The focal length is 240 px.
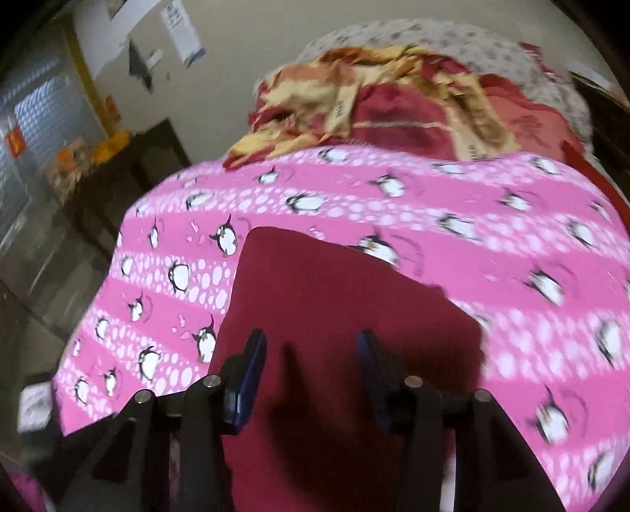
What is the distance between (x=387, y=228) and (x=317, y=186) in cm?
13.7

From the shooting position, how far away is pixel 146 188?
6.464 ft

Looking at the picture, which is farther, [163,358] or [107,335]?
[107,335]

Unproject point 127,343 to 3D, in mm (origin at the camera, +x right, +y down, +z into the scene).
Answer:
(-301, 119, 301)

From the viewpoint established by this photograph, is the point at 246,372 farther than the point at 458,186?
No

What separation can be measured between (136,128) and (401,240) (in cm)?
232.2

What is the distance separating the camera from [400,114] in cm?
48.9

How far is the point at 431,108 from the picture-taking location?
17.81 inches

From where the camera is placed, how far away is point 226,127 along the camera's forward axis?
128.7 centimetres

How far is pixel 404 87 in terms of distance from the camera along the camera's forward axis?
45.8cm

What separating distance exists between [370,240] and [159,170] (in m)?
2.239

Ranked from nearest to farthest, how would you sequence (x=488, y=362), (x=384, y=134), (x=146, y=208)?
(x=488, y=362) < (x=146, y=208) < (x=384, y=134)

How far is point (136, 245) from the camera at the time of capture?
40.9 cm

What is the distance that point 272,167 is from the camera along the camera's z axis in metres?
0.389

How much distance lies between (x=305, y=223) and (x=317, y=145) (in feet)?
0.765

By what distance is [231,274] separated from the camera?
0.289 m

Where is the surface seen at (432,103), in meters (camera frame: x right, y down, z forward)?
(0.309, -0.427, 0.449)
